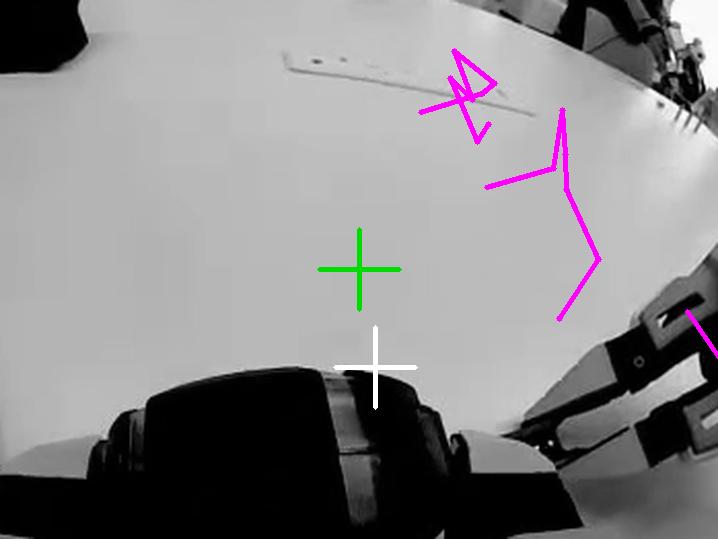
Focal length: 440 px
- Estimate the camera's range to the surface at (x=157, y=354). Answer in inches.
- 6.8 inches
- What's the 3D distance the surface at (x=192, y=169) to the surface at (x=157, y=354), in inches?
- 5.2 inches
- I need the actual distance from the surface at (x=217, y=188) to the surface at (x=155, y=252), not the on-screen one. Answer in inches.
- 2.4 inches
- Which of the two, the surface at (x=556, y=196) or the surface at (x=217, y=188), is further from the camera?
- the surface at (x=556, y=196)
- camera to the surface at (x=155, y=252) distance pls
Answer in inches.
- 8.1 inches
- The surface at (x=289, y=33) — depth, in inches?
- 18.1 inches
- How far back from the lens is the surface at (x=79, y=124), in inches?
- 10.0 inches
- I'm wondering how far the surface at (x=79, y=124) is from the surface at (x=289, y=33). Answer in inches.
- 11.7 inches
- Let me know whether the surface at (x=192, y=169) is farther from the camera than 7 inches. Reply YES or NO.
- YES
